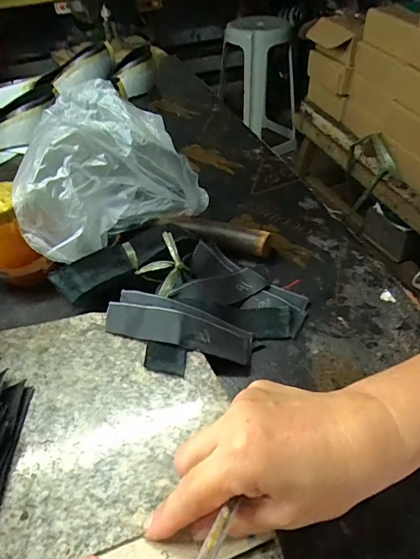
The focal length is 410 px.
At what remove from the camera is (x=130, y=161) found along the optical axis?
359 mm

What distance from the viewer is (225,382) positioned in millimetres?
323

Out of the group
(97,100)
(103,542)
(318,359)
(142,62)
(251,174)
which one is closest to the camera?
(103,542)

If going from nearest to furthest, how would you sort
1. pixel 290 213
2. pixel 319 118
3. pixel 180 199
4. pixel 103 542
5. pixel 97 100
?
pixel 103 542 → pixel 97 100 → pixel 180 199 → pixel 290 213 → pixel 319 118

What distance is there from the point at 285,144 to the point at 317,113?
3.081ft

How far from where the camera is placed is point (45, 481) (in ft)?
0.846

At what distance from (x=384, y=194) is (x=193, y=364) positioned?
3.033 feet

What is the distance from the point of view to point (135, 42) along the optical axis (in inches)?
73.58

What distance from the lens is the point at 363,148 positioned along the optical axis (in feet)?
3.571

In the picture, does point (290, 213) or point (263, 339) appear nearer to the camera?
point (263, 339)

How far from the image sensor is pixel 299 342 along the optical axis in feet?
1.126

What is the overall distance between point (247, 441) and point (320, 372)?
5.68 inches

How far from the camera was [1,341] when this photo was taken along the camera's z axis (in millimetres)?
343

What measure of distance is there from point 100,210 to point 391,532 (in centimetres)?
35.5

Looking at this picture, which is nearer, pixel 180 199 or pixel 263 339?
pixel 263 339

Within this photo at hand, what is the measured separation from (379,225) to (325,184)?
0.364 metres

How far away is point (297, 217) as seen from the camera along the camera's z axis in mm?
473

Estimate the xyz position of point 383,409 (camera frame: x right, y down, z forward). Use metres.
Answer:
(0.093, 0.070, 0.218)

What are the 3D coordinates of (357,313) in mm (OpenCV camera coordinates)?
(131, 30, 362)

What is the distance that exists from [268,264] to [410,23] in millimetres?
856

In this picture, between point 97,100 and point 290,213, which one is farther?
point 290,213

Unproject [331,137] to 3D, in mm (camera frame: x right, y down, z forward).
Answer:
(374, -438, 1254)

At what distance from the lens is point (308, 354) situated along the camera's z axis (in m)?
0.334
